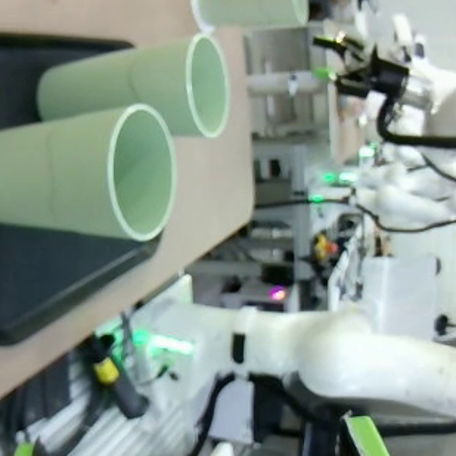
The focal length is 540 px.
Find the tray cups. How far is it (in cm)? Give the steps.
Location: (61, 173)
Edge pixels: (59, 120), (59, 229)
Apparent span = 229 - 120 = 109 px
Actual span ~ 7.1 cm
Distance = focal length * actual span / apparent span = 540 * 7.1 / 109 = 35.2 cm
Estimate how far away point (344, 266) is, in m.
2.562
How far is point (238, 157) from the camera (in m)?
0.948
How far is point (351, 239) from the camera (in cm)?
268.6
